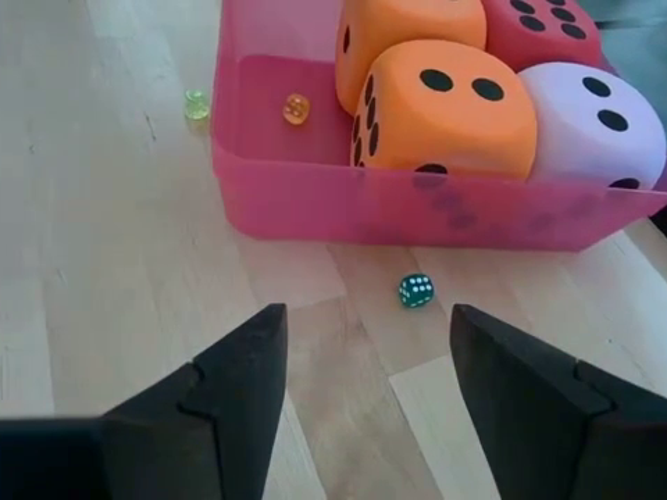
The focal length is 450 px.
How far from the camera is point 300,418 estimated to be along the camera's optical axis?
0.197 meters

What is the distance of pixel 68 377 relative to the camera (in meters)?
0.188

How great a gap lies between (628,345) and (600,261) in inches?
2.23

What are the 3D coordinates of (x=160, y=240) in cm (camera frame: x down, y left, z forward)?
(-0.5, 8.9, 23.3)

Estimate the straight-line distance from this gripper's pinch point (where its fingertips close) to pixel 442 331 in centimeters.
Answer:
13.8

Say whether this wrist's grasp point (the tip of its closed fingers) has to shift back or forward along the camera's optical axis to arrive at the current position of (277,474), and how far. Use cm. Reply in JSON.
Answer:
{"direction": "forward", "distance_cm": 7.4}

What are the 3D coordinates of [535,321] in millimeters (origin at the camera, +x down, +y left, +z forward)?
(40, -114, 252)

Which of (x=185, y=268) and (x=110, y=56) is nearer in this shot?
(x=185, y=268)

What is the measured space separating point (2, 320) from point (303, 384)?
0.135 m

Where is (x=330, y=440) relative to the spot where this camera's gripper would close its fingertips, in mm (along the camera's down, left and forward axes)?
(64, 12, 86)

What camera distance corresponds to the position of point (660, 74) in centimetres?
220.7

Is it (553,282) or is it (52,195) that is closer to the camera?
(52,195)

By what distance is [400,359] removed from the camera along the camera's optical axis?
22.3cm

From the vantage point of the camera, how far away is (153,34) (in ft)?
1.068

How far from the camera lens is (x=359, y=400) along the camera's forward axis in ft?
0.679

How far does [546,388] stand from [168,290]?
0.617 ft

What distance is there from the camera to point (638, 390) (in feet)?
0.214

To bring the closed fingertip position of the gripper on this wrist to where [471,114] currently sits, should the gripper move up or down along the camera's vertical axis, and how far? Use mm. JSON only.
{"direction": "up", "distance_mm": 81}

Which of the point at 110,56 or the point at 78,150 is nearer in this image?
the point at 78,150

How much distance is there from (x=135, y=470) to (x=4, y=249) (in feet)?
0.735

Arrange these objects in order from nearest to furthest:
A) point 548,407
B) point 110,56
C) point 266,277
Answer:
point 548,407 < point 266,277 < point 110,56

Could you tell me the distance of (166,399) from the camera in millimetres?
63

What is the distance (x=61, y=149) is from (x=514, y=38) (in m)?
0.268

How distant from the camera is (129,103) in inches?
11.12

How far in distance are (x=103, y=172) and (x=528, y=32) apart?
10.02 inches

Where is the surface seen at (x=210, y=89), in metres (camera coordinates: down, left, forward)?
(-0.109, 0.083, 0.305)

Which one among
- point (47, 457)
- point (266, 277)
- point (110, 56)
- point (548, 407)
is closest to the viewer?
point (47, 457)
